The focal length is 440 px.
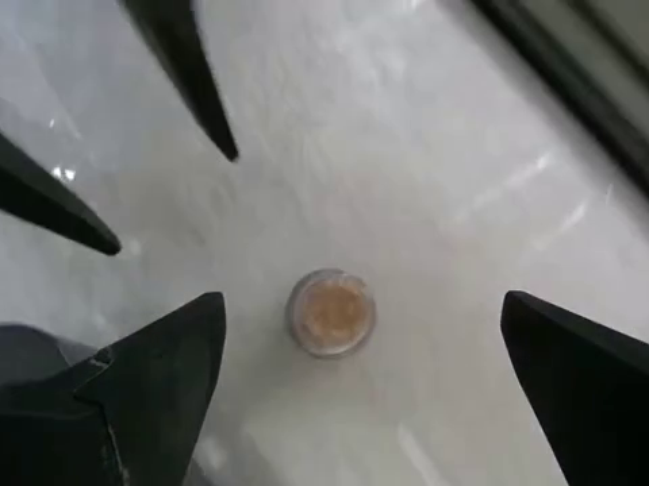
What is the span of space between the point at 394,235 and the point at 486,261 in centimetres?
5.7

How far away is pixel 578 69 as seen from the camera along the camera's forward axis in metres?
0.29

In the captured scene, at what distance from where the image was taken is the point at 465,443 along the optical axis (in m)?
0.23

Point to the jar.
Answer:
(331, 313)

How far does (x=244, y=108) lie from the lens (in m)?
0.27

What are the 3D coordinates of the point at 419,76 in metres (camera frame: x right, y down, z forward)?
(0.063, -0.111, 0.290)

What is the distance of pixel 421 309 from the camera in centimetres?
24.7

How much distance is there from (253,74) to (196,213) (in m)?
0.10

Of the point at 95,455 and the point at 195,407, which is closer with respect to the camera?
the point at 95,455

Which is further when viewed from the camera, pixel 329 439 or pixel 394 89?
pixel 394 89

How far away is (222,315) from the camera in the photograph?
105mm

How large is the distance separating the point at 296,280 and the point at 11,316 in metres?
0.15

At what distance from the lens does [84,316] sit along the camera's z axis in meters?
0.23

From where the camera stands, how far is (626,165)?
277 mm

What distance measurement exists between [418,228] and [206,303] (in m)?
0.18

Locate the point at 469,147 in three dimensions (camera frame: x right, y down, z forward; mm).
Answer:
(93, -61, 278)

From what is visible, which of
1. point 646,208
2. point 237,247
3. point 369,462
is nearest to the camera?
point 369,462

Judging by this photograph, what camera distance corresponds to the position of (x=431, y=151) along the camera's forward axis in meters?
0.28
